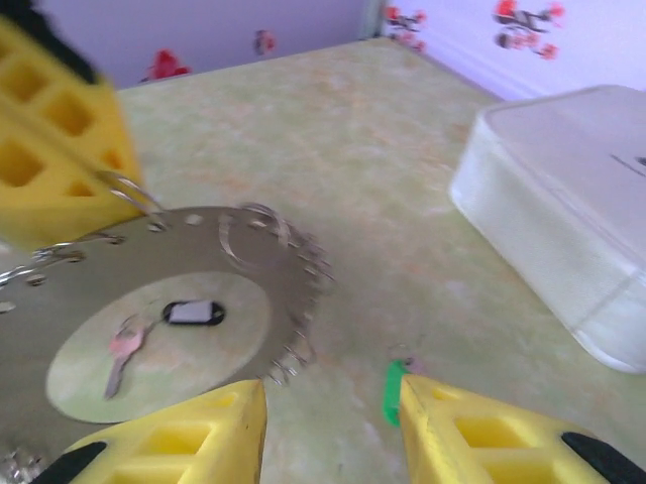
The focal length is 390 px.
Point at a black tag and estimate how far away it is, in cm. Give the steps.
Position in the image: (194, 313)
Endpoints: (163, 312), (225, 312)
Span in pixels = 225 - 163 = 62 px
True span ≈ 4.9 cm
Depth = focal length × true span / span in pixels = 390 × 4.9 / 62 = 30.8 cm
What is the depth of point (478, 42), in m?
0.61
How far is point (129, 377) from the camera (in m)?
0.28
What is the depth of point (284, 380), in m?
0.28
